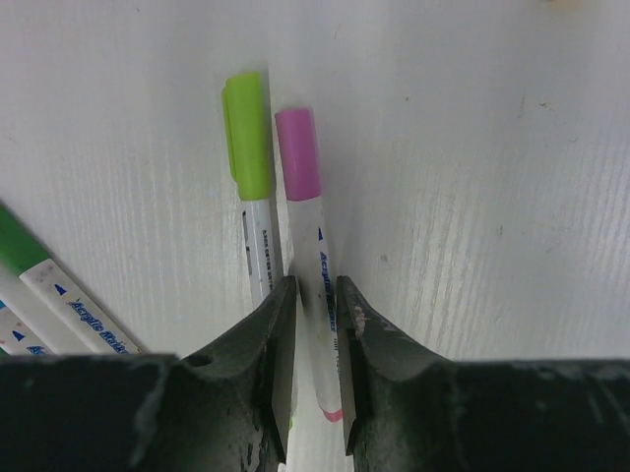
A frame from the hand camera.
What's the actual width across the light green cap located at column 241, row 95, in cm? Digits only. 1.4
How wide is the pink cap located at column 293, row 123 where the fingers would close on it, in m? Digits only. 0.013
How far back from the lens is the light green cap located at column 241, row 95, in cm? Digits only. 12.6
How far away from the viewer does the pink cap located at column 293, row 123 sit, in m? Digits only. 0.130
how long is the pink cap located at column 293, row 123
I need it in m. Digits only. 0.030
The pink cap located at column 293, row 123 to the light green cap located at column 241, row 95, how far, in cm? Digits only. 1.9
